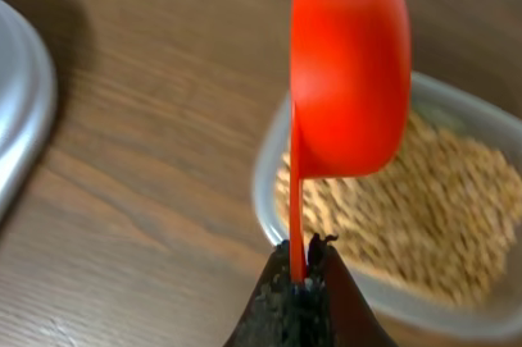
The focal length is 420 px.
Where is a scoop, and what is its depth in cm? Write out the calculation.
Pixel: (349, 9)
Opposite edges: (291, 121), (405, 121)
Apparent size = 405 − 291 = 114 px
Real size ≈ 2.9 cm
Distance = focal length × real size / apparent size = 420 × 2.9 / 114 = 10.7 cm
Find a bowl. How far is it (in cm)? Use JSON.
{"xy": [508, 315], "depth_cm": 20.5}
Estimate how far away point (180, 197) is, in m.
0.268
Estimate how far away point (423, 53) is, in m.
0.316
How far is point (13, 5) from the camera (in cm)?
28.8
